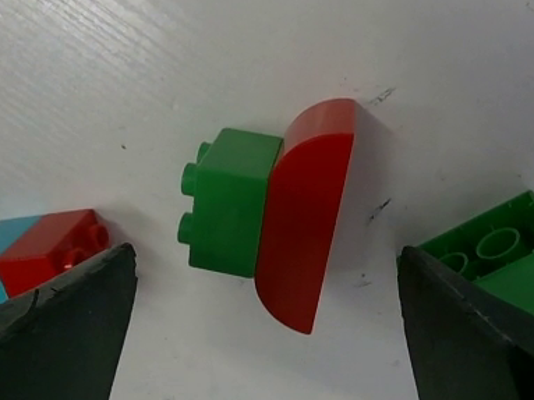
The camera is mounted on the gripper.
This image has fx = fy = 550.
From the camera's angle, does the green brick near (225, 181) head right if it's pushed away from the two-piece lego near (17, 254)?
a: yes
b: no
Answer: a: yes
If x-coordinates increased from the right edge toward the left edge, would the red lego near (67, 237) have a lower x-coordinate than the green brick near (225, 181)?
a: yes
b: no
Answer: b: no
